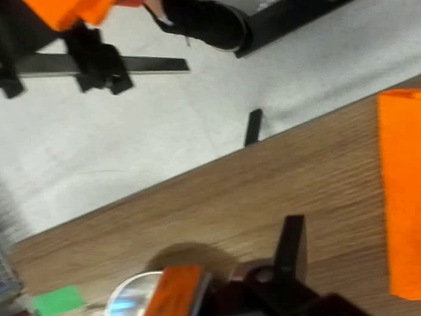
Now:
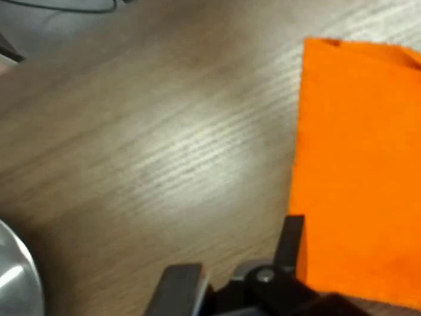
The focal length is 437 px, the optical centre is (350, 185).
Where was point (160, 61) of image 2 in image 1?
[327, 171]
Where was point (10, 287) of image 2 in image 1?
out of view
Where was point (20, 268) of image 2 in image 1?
hidden
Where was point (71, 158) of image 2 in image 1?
[254, 235]
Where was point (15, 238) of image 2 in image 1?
hidden
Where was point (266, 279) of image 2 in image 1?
on the gripper
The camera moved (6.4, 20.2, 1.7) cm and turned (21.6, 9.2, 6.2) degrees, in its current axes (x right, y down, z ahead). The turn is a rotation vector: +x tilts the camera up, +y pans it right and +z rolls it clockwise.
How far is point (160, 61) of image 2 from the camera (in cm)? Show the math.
Match in image 1: (327, 171)
Lens distortion: small
Without the rotation = (327, 171) rotated by (-21.6, -9.2, -6.2) degrees = (259, 351)
Parallax in y = 351 − 61 = 290 px
Pixels from centre = 351 − 185 = 166 px
Depth = (focal length × move down − pixels from centre × move ahead) ÷ parallax = (437 × 20.2 − 166 × 1.7) ÷ 290 = (8827.4 − 282.2) ÷ 290 = 8545.2 ÷ 290 = 29.5 cm
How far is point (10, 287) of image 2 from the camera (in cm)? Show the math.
Match in image 1: out of view, so can't triangulate
Depth ≈ 27.2 cm
